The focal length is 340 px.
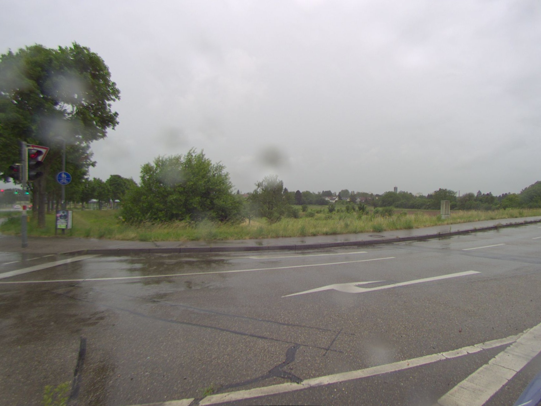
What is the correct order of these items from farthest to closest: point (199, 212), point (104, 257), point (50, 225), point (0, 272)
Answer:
point (199, 212)
point (50, 225)
point (104, 257)
point (0, 272)

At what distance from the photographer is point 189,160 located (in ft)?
72.1

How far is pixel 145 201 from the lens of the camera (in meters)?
21.2

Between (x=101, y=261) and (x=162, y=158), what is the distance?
16964 mm

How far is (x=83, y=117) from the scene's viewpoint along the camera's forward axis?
58.2 ft

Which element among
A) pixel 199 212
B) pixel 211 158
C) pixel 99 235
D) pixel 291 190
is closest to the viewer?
pixel 99 235

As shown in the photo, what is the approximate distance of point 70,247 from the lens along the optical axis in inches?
478

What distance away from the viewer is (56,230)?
16.6 metres

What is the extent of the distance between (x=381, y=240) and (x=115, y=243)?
1021cm

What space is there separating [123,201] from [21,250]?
11.6m

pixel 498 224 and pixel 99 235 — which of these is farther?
pixel 498 224

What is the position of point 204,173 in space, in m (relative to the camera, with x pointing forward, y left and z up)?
(23.20, 4.50, 1.97)

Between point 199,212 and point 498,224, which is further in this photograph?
point 199,212

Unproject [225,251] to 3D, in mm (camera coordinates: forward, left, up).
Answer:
(11270, 1492, -1536)

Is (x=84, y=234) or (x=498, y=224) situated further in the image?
(x=498, y=224)

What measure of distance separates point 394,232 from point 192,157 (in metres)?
15.2

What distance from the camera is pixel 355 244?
504 inches

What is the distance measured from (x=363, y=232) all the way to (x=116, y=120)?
15.2m

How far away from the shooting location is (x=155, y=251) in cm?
1139

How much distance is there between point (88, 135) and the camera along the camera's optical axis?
59.5ft

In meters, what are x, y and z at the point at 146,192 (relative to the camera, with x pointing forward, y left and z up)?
(23.43, 8.47, 0.74)

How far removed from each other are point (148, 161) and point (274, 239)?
616 inches

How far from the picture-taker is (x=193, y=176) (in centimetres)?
2277
